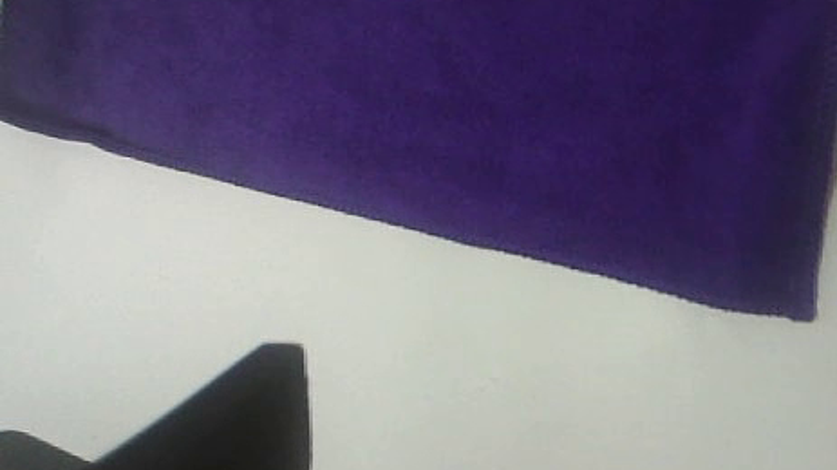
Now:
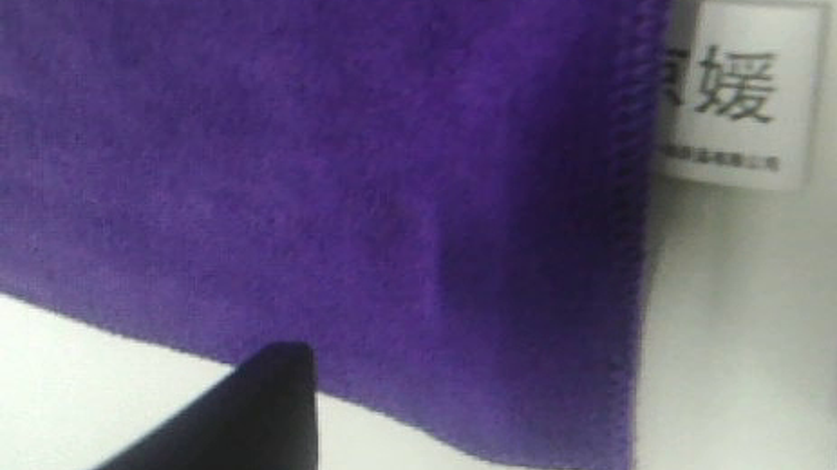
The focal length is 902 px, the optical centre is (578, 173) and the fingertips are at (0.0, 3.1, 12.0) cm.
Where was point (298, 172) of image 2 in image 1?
[617, 129]
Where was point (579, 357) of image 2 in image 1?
[788, 237]
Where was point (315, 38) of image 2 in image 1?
[640, 52]
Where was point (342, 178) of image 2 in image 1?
[645, 132]
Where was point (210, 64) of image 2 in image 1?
[577, 71]
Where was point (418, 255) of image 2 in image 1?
[688, 179]
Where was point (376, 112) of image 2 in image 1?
[672, 93]
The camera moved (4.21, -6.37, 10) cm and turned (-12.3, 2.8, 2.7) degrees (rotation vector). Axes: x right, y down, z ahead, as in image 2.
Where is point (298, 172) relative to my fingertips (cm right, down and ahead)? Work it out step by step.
Same point in image 1: (617, 129)
Lens distortion: small
Without the rotation = (617, 129) rotated by (12.3, -2.8, -2.7) degrees = (566, -71)
Disparity in x = 566 - 298 = 268 px
Pixels from centre = 566 - 578 = -12 px
Depth = (focal length · move right - pixels from centre · move ahead) / disparity = (902 · 4.21 - (-12) · 10) / 268 = (3797.42 - (-120)) / 268 = 3917.42 / 268 = 14.6 cm
Right of the camera = (x - centre x) · depth / focal length = (298 - 578) · 14.6 / 902 = -4.5 cm
Down from the camera = (y - centre y) · depth / focal length = (172 - 173) · 14.6 / 902 = 0.0 cm
Offset = (right, down, depth) - fingertips = (-4.5, 0.0, 14.6) - (0.0, 3.1, 12.0) = (-4.5, -3.1, 2.6) cm
Would closing now pinch that exact spot? no
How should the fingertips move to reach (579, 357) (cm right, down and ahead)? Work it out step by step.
Same point in image 1: (788, 237)
Lens distortion: small
Without the rotation = (788, 237) rotated by (12.3, -2.8, -2.7) degrees = (742, 34)
Disparity in y = 34 - 357 = -323 px
Pixels from centre = 34 - 173 = -139 px
Depth = (focal length · move down - pixels from centre · move ahead) / disparity = (902 · (-6.37) - (-139) · 10) / (-323) = (-5745.74 - (-1390)) / (-323) = -4355.74 / (-323) = 13.5 cm
Right of the camera = (x - centre x) · depth / focal length = (579 - 578) · 13.5 / 902 = 0.0 cm
Down from the camera = (y - centre y) · depth / focal length = (357 - 173) · 13.5 / 902 = 2.8 cm
Offset = (right, down, depth) - fingertips = (0.0, 2.8, 13.5) - (0.0, 3.1, 12.0) = (0.0, -0.3, 1.5) cm
Would closing now pinch that exact spot? no
